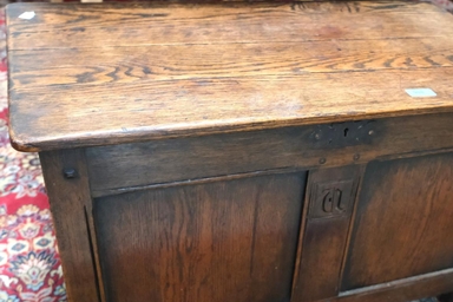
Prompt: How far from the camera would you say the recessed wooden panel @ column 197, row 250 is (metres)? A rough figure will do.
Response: Roughly 1.30 metres.

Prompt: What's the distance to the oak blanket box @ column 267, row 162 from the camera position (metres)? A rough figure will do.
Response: Somewhere near 1.23 metres.

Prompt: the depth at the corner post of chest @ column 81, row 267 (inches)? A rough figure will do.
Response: Estimated at 48 inches.

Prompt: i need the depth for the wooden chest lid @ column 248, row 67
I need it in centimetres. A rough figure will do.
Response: 128 centimetres, roughly.

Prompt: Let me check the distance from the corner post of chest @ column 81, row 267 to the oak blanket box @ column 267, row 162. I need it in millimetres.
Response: 304 millimetres

